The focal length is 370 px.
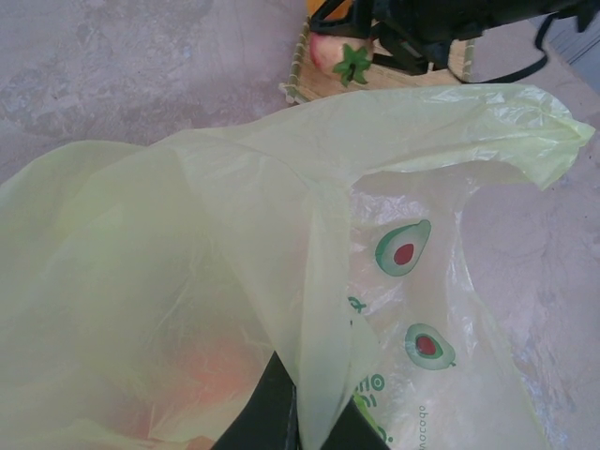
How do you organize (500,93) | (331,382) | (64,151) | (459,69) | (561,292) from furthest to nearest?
(459,69) → (561,292) → (64,151) → (500,93) → (331,382)

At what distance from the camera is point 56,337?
0.812 ft

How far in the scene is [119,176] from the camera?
27.1 centimetres

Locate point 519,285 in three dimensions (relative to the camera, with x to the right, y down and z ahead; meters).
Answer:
(0.231, 0.065, 0.374)

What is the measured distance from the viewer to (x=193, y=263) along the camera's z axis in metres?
0.265

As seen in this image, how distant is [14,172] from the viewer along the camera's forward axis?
0.964 ft

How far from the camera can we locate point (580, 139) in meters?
0.178

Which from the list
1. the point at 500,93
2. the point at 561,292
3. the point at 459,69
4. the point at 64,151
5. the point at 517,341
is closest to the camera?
the point at 500,93

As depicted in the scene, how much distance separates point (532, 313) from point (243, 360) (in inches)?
11.79

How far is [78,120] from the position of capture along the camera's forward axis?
12.66 inches

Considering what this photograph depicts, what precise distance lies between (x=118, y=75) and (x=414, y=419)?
0.397 m

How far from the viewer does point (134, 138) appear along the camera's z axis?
0.328 meters

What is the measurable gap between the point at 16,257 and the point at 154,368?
125 millimetres

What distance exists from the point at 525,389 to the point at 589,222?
9.07 inches

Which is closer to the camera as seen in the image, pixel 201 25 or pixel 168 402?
pixel 168 402

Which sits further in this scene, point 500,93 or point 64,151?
point 64,151

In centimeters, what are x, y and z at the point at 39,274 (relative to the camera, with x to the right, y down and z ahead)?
(-17.9, 3.6, 25.2)

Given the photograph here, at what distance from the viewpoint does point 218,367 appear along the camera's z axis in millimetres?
254

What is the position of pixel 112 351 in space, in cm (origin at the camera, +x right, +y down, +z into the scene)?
(-12.8, 9.0, 25.4)

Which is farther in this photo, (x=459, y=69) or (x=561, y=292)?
(x=459, y=69)

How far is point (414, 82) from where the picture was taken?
427 millimetres

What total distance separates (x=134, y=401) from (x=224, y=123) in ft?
0.812

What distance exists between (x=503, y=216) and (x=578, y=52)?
0.368m
